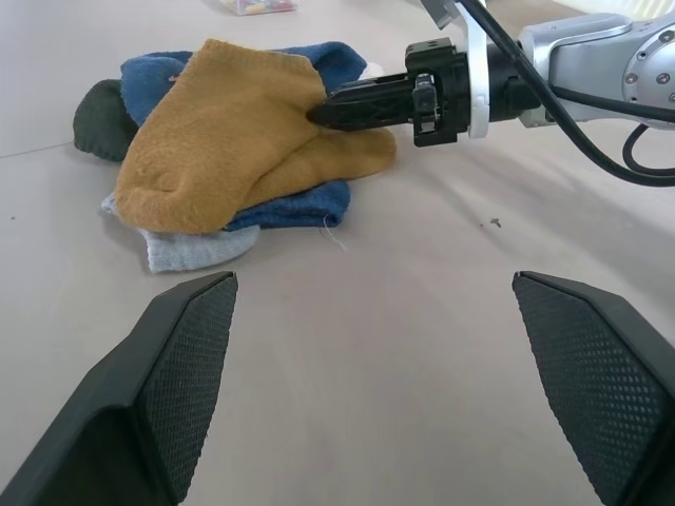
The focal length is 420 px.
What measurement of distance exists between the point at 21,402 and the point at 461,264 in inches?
8.61

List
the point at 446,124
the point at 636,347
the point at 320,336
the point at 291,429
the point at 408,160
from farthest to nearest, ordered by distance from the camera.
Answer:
the point at 408,160 → the point at 446,124 → the point at 320,336 → the point at 291,429 → the point at 636,347

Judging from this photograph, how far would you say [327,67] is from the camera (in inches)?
12.99

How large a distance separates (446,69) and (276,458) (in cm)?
22.2

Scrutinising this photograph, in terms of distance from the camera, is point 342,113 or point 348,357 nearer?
point 348,357

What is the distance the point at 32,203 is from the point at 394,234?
21.5 cm

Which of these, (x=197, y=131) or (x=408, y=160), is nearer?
(x=197, y=131)

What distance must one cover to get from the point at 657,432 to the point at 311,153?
0.243 metres

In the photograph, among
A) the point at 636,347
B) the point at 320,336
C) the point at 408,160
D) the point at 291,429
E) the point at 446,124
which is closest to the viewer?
the point at 636,347

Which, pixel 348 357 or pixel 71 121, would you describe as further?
pixel 71 121

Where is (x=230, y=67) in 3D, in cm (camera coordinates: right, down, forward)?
(-6.8, -11.9, 25.8)

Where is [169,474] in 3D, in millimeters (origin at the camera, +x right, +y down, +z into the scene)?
(-27, 35, 65)

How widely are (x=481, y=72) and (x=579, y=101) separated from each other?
0.058 meters

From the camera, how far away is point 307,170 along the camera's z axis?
0.262 meters

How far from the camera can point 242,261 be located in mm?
226

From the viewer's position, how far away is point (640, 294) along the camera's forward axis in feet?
0.775

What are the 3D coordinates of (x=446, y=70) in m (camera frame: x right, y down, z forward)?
(0.063, -0.110, 0.242)

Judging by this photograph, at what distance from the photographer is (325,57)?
1.069 feet

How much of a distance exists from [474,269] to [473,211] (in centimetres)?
5.5

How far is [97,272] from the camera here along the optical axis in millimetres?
208

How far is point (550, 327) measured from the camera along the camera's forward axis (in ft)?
0.286

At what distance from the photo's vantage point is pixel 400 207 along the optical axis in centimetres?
27.4

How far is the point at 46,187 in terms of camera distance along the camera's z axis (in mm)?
251
